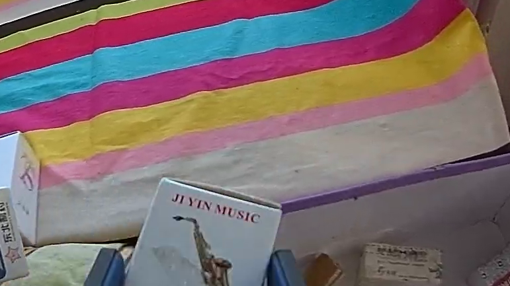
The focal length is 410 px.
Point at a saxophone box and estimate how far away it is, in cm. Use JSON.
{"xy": [203, 249], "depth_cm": 11.4}
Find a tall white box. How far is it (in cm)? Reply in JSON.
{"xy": [8, 162], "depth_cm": 28.5}
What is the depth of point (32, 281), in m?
0.21
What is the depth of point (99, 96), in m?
0.38
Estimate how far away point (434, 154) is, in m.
0.27
